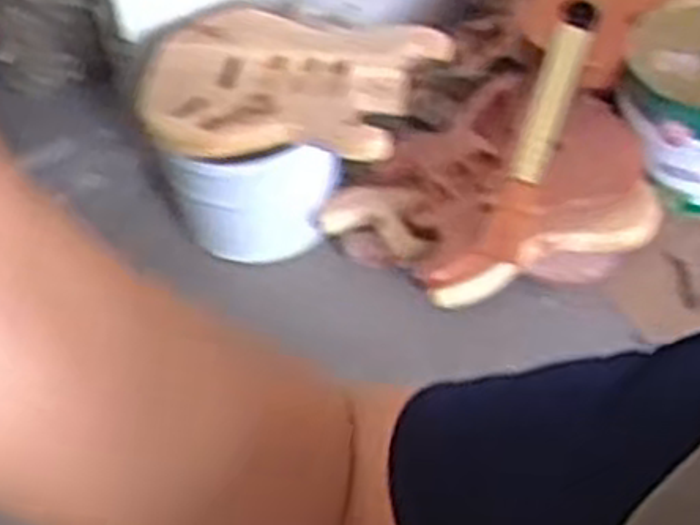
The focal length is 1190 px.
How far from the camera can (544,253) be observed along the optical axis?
170.3cm

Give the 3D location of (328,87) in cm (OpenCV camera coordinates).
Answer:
(-3.0, -25.4, 174.4)

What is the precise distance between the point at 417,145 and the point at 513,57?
0.224 metres

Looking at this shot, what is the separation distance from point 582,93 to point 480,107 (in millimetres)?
211

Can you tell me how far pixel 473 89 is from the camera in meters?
1.886

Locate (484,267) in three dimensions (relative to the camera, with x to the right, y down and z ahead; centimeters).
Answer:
(19.1, 0.7, 167.6)

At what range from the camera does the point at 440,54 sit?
1758 millimetres

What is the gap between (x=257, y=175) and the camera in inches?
69.30

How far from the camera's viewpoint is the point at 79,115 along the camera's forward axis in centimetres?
212.4

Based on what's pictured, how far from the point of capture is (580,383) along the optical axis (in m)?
0.337

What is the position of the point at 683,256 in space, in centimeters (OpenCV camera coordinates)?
(50.6, -1.0, 178.2)

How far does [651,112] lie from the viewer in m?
1.653

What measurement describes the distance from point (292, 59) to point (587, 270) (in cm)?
53.1

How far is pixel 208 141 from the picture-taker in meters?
1.710

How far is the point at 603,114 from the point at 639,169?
4.05 inches

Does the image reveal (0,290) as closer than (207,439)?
Yes

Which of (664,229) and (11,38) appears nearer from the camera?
(664,229)

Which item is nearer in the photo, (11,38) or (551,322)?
(551,322)

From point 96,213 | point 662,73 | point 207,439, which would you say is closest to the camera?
point 207,439

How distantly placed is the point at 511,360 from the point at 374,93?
0.435m

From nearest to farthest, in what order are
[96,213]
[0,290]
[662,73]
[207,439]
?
[0,290] < [207,439] < [662,73] < [96,213]

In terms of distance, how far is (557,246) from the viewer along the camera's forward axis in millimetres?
1700

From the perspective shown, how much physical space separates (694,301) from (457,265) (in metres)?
0.351
